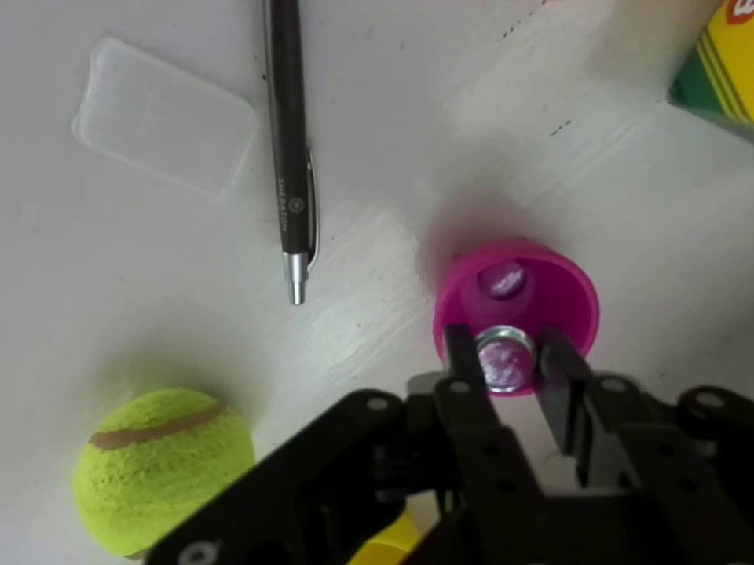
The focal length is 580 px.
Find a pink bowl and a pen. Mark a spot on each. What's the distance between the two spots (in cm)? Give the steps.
Pink bowl: at (579, 301), depth ≈ 19.6 cm
Pen: at (289, 141), depth ≈ 19.3 cm
Offset across the image ≈ 11.2 cm
Depth offset = 19.6 - 19.3 = 0.3 cm
Total distance = √(offset across the image² + depth offset²) = √(11.2² + 0.3²) = 11.2 cm
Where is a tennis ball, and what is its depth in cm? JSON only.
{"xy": [163, 467], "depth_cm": 19.2}
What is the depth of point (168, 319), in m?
0.227
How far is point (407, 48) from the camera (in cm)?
19.1
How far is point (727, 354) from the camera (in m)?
0.256
